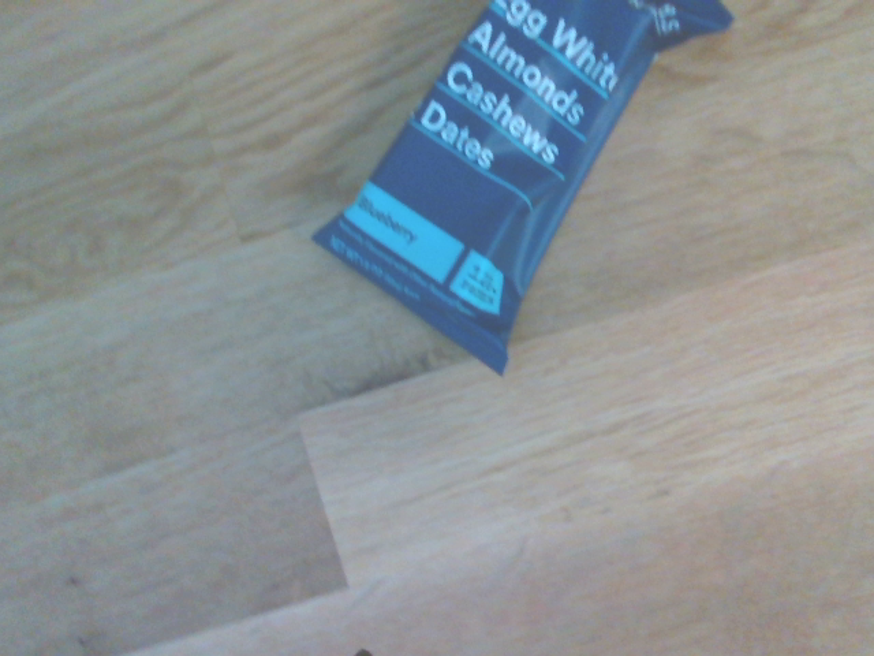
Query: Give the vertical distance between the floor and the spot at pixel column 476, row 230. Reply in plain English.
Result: Measured up from the floor, the spot at pixel column 476, row 230 is at 1.5 centimeters.
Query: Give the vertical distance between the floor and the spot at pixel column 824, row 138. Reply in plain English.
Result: The spot at pixel column 824, row 138 is 0.0 centimeters above the floor.
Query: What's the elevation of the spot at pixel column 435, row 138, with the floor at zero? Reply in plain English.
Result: Measured up from the floor, the spot at pixel column 435, row 138 is at 1.8 centimeters.
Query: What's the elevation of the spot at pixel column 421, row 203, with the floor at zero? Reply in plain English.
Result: The spot at pixel column 421, row 203 is 1.6 centimeters above the floor.
